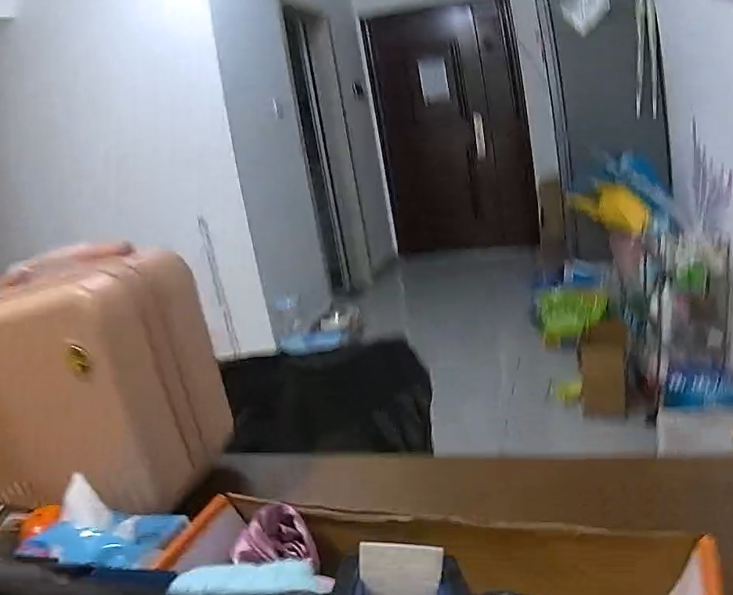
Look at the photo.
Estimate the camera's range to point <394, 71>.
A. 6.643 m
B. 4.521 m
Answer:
B. 4.521 m
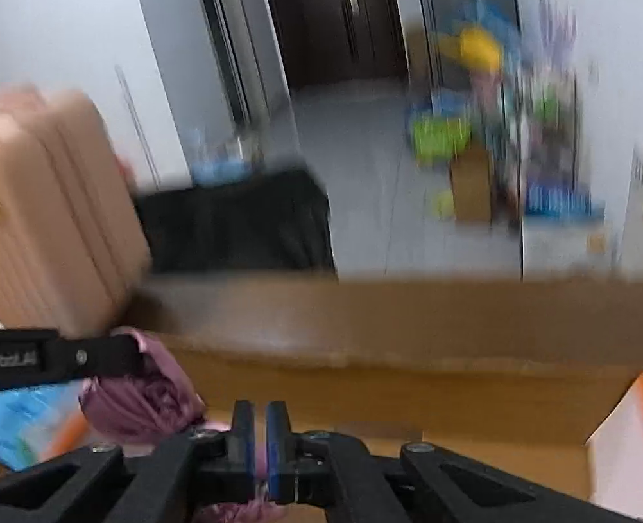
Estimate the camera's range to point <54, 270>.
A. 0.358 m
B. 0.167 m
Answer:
A. 0.358 m
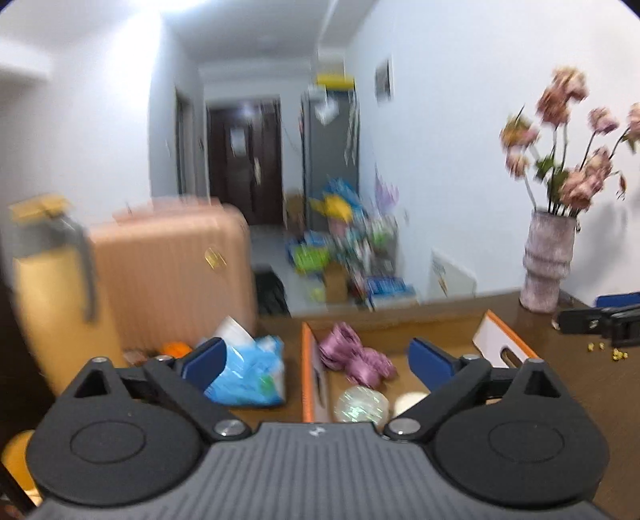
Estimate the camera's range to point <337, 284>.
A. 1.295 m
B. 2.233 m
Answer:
B. 2.233 m
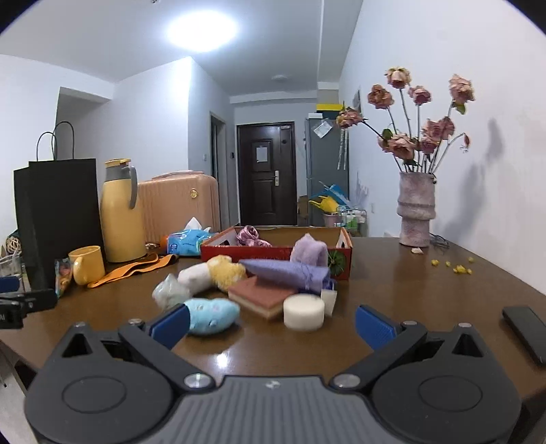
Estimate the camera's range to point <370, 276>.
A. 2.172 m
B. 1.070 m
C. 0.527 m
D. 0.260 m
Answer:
C. 0.527 m
